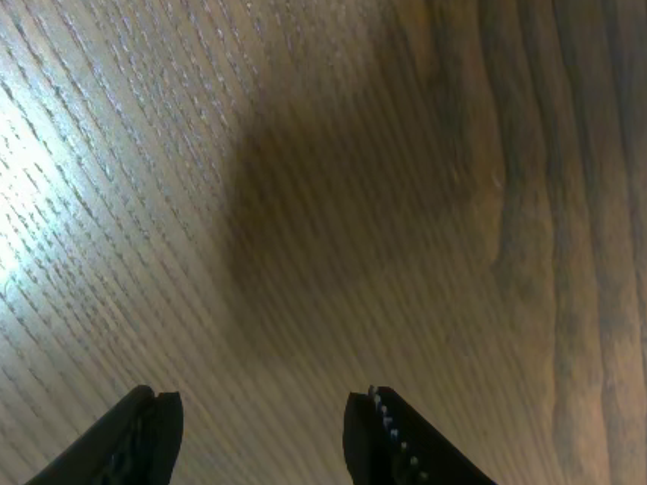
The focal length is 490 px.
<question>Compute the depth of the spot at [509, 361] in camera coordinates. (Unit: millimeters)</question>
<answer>170mm</answer>
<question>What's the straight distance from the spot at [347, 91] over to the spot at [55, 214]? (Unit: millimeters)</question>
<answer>79mm</answer>
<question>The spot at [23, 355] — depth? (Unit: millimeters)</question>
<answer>127mm</answer>
